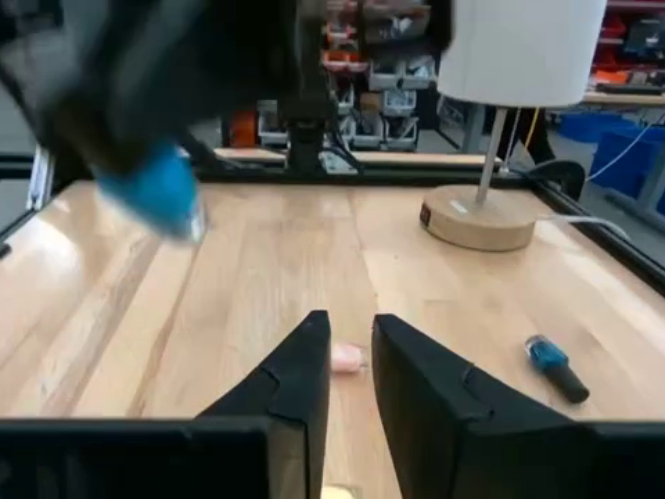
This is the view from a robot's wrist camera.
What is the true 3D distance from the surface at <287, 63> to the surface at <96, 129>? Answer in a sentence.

The actual distance between the surface at <287, 63> and the surface at <96, 129> is close to 64 mm.

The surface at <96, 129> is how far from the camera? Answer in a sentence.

The distance between the camera and the surface at <96, 129> comes out to 97 mm.

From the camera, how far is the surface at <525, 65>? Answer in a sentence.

The distance between the lens and the surface at <525, 65> is 446 mm.

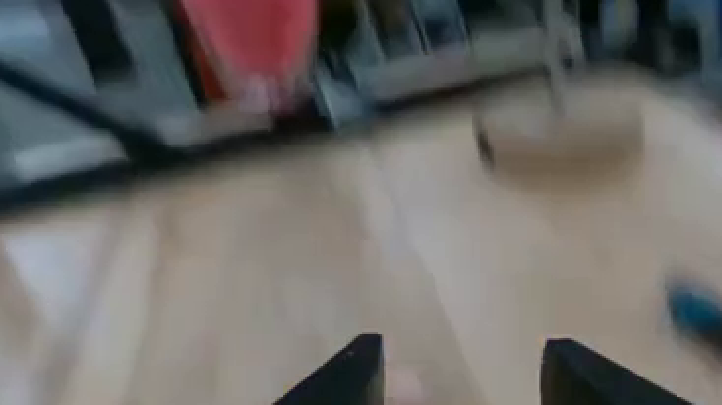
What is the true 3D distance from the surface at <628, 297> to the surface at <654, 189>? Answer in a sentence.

The actual distance between the surface at <628, 297> and the surface at <654, 189> is close to 133 mm.

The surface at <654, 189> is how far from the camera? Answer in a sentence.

The distance between the camera and the surface at <654, 189> comes out to 452 mm.

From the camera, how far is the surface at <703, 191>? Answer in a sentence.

The distance between the lens and the surface at <703, 191> is 436 mm.

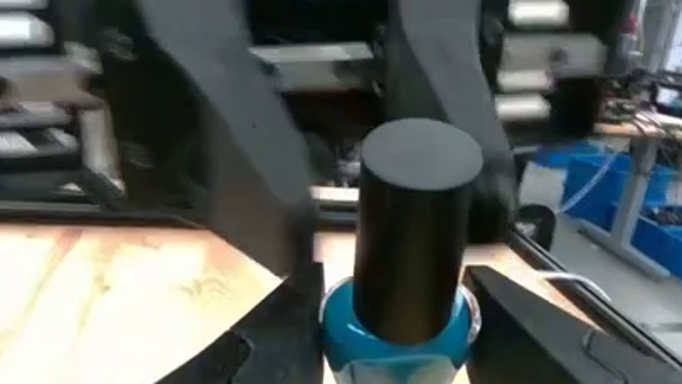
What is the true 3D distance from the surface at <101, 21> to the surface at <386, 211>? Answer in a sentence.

The actual distance between the surface at <101, 21> and the surface at <386, 211> is close to 76 mm.

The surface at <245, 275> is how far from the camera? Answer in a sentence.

The distance between the camera and the surface at <245, 275> comes out to 572 mm.

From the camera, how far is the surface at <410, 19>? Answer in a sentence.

The distance between the lens and the surface at <410, 19> is 111 mm.

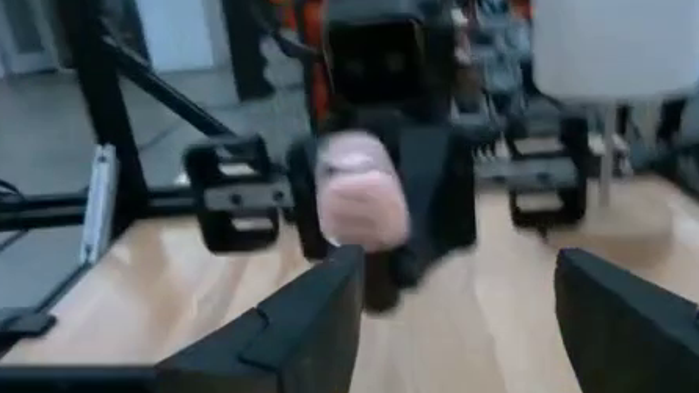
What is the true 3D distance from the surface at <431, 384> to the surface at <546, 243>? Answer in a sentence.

The actual distance between the surface at <431, 384> and the surface at <546, 243> is close to 237 mm.

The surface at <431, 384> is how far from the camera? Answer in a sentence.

The distance between the camera and the surface at <431, 384> comes out to 371 mm.

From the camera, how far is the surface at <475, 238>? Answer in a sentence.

The distance between the lens and the surface at <475, 238> is 218 mm.

